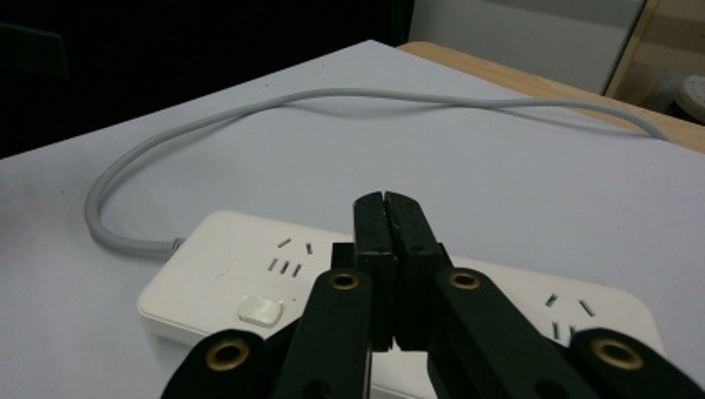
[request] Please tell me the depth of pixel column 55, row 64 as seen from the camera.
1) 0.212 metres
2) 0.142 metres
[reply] 1
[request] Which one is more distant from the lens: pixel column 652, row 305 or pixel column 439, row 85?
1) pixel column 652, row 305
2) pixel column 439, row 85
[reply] 2
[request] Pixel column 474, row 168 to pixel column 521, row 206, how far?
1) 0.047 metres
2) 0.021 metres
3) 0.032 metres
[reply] 1
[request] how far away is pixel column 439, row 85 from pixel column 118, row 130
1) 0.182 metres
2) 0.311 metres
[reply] 2
